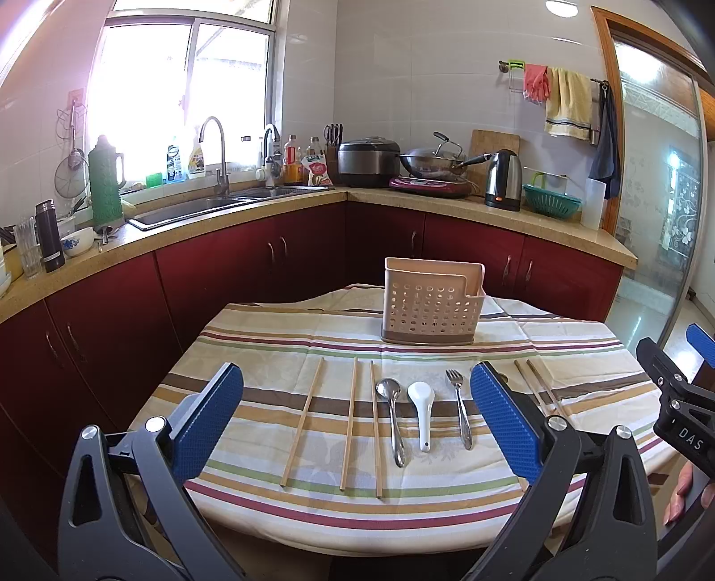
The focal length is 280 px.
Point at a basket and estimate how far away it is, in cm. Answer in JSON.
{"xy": [433, 299], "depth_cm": 46.4}
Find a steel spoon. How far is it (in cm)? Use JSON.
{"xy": [388, 388], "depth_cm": 39.8}
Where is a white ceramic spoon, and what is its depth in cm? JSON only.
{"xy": [420, 392], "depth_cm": 37.9}
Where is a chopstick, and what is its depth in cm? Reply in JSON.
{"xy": [348, 436], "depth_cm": 32.3}
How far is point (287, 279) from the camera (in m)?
0.974
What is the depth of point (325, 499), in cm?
24.2
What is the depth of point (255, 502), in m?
0.227
